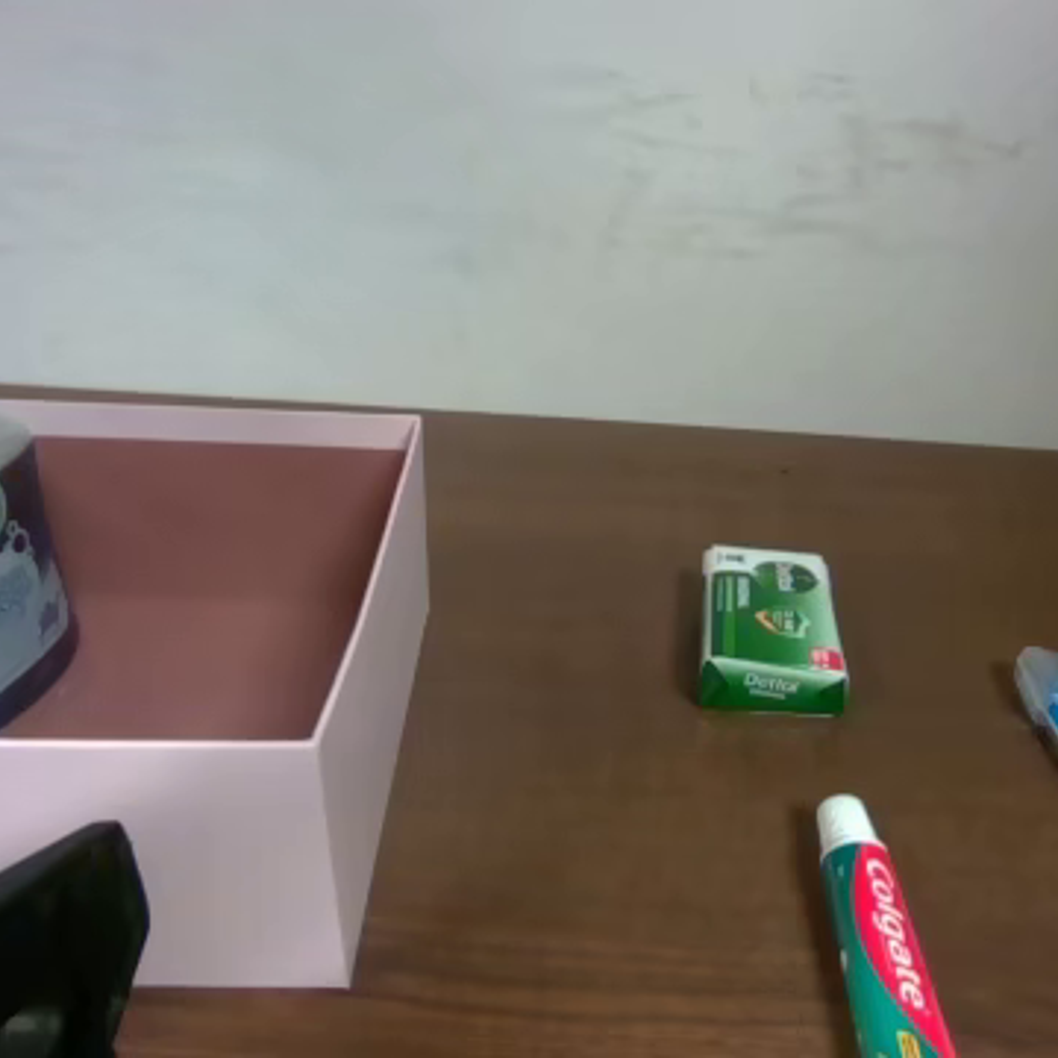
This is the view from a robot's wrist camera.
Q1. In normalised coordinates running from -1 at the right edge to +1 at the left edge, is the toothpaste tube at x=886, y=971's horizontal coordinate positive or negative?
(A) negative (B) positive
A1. A

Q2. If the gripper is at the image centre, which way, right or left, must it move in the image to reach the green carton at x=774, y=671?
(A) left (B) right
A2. B

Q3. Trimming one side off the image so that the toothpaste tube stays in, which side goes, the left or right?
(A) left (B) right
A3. A

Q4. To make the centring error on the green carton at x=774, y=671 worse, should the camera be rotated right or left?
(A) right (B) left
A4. B

